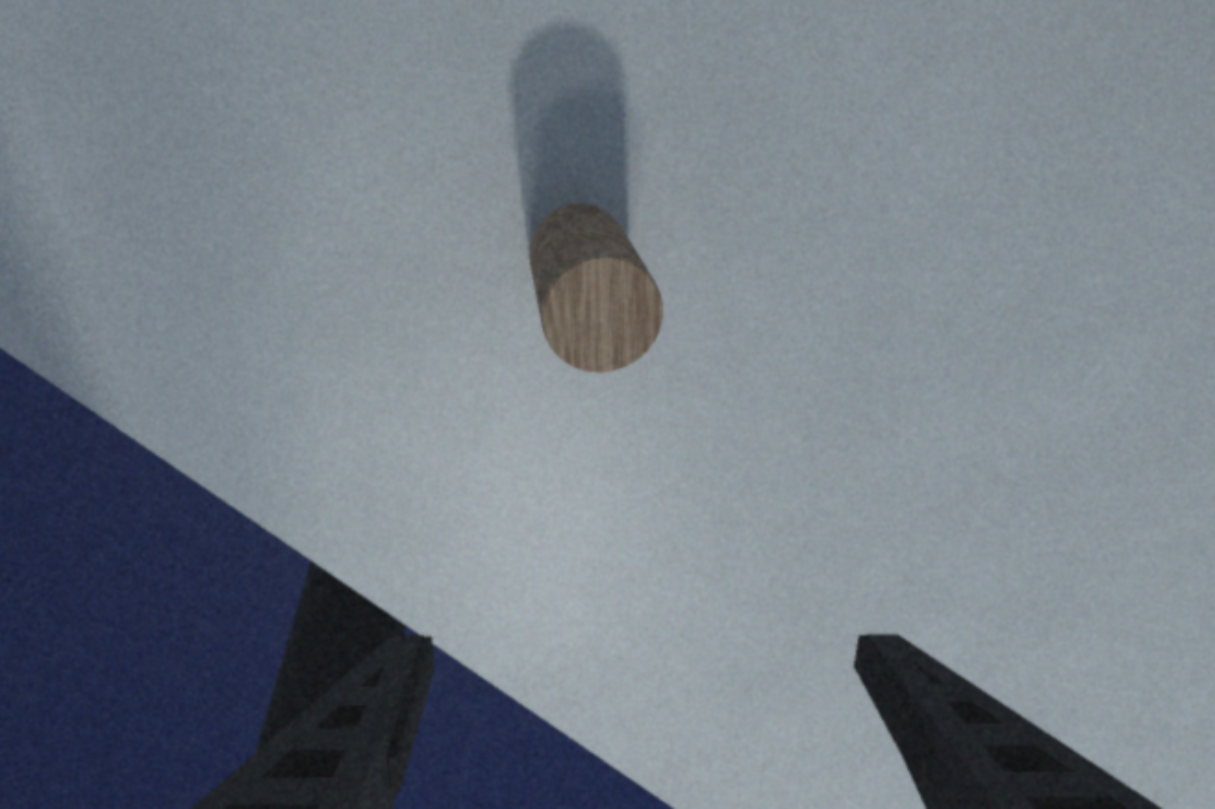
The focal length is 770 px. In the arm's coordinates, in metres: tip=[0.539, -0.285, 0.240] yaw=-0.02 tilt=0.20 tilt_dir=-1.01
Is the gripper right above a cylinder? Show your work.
Cylinder: pixel (593, 289)
Going straight down, the gripper lands at: (558, 308)
Error right in the image ≈ 0.011 m
Error up in the image ≈ 0.005 m
Image right, in the arm's axes = (cos(yaw), sin(yaw)) = (cos(-0.02), sin(-0.02)) = (1.000, -0.020)
Image up, in the arm's axes = (-sin(yaw), cos(yaw)) = (0.020, 1.000)
Move = error right · image right + error up · image up = 0.011 · (1.000, -0.020) + 0.005 · (0.020, 1.000) = (0.011, 0.005) m
Target = tip + move = (0.539, -0.285) + (0.011, 0.005) = (0.550, -0.280) m
Distance to move = √(0.011² + 0.005²) = 0.012 m
Lined up (within 0.02 m)? 0.012 < 0.02, so yes
